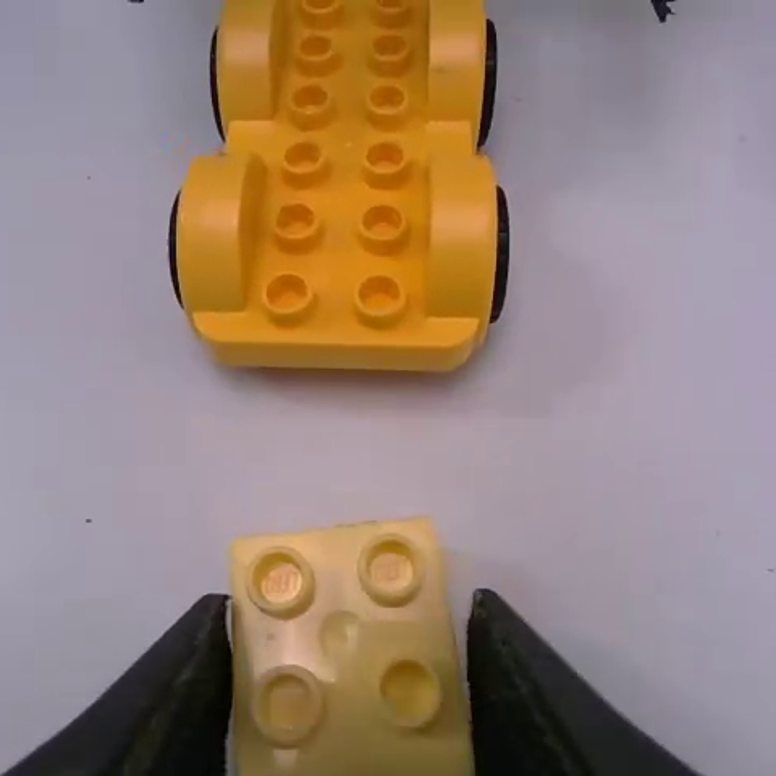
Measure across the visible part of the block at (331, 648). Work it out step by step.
Actual size ≈ 3.1 cm
Edge pixels: (233, 650), (455, 647)
Size in pixels = sqrt((455 - 233)^2 + (650 - 647)^2) = 222 px
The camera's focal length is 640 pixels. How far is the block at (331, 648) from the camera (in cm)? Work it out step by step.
Depth = focal length * actual size / size in pixels = 640 * 3.1 / 222 = 8.9 cm
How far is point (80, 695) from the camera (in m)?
0.106
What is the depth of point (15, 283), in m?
0.142
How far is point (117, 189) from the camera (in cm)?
15.3
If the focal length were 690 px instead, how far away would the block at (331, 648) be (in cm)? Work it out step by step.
Depth = focal length * actual size / size in pixels = 690 * 3.1 / 222 = 9.6 cm
